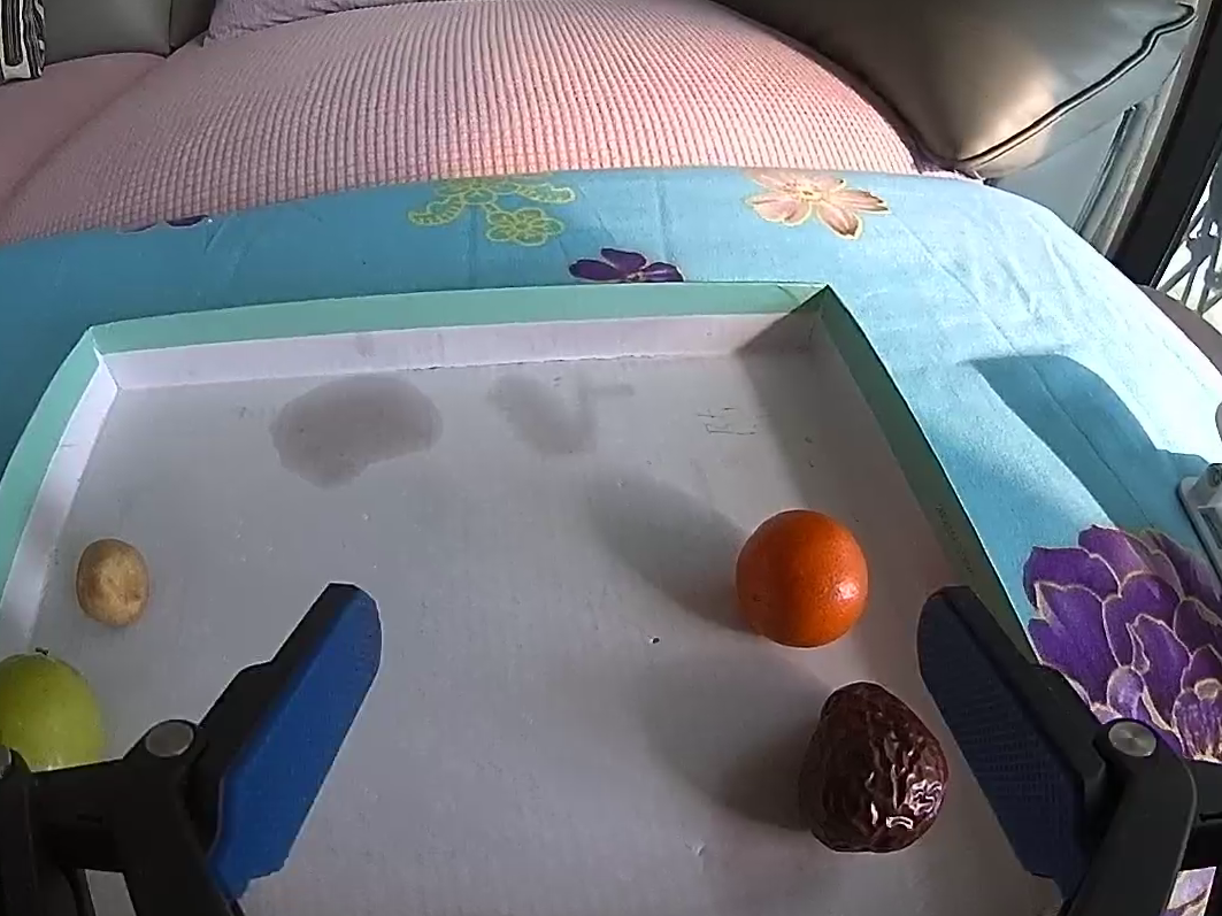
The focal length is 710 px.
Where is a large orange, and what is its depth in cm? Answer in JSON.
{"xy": [804, 579], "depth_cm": 16.3}
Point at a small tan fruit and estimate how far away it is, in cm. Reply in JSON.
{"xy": [114, 574], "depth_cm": 15.0}
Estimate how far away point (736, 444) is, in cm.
23.4
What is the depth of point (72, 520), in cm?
17.9
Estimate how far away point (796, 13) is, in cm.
62.3
